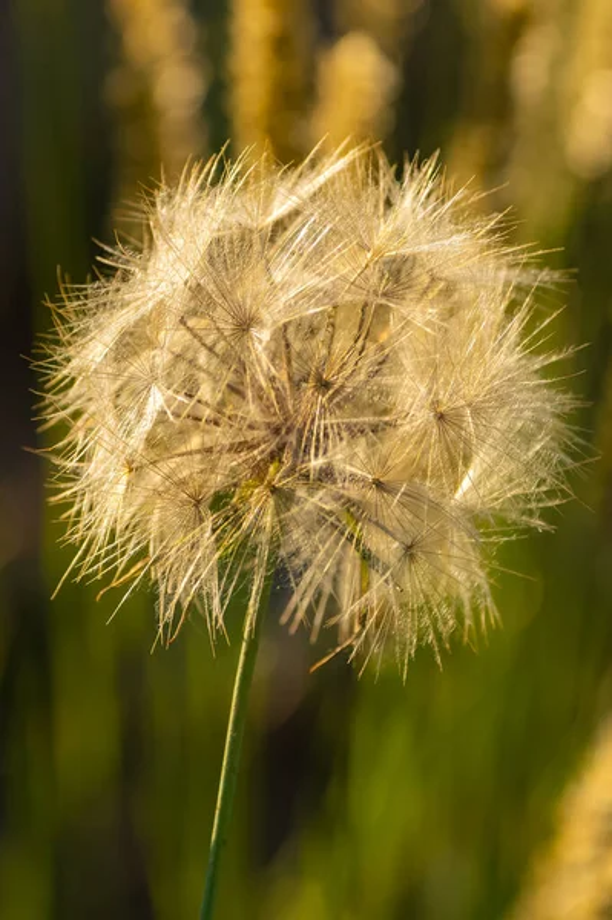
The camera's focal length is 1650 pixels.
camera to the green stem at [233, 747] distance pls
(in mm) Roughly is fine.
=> 211 millimetres
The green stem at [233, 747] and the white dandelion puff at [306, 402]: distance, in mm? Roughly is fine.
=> 50 millimetres
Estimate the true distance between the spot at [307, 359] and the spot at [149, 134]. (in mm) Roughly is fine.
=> 104 millimetres
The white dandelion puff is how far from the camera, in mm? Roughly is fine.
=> 231 millimetres
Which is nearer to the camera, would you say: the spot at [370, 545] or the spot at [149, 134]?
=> the spot at [370, 545]
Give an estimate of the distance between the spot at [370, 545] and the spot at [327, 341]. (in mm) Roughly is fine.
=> 30 millimetres
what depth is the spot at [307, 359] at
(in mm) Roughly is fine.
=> 237 millimetres
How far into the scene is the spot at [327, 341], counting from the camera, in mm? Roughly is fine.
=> 236 millimetres
